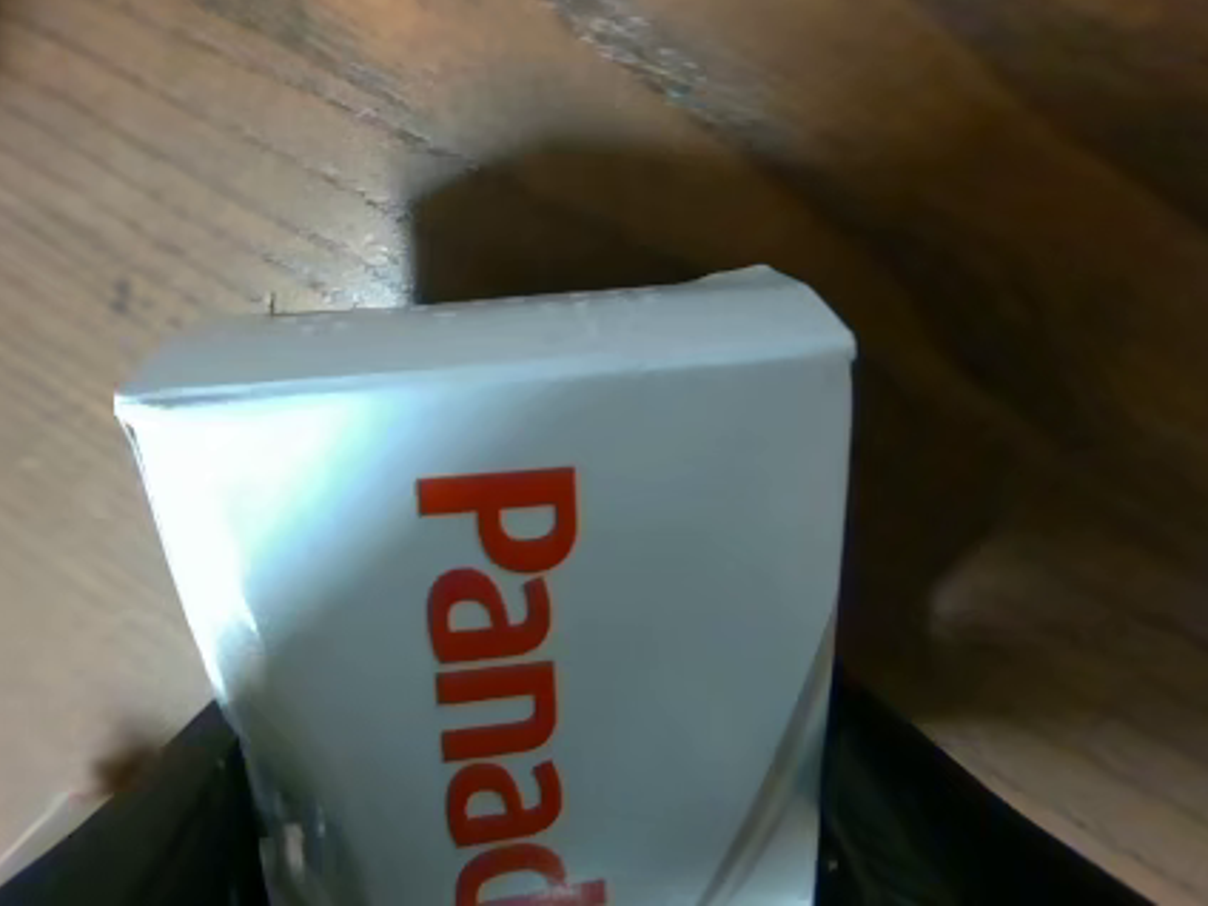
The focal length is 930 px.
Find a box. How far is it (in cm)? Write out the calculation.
Pixel: (502, 497)
Endpoints: (179, 591), (835, 584)
Apparent size = sqrt((835 - 179)^2 + (591 - 584)^2) = 656 px
Actual size: about 4.9 cm
Distance from the camera = focal length * actual size / apparent size = 930 * 4.9 / 656 = 6.9 cm
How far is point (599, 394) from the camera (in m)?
0.064
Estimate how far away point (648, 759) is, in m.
0.073
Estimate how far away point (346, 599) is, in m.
0.067
